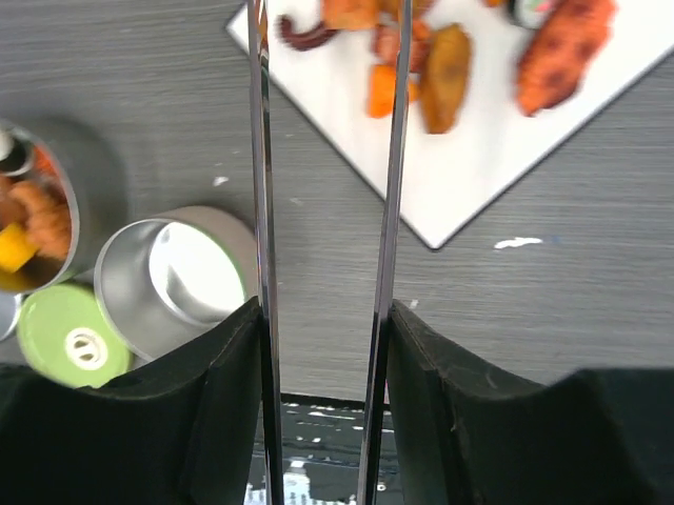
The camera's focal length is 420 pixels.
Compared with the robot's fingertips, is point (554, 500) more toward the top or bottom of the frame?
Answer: Point (554, 500) is closer to the bottom edge than the robot's fingertips.
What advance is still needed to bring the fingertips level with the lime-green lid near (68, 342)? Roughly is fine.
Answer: Looks like 105 millimeters.
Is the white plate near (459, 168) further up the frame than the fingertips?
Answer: Yes.
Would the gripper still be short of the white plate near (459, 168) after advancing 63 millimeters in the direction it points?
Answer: Yes.
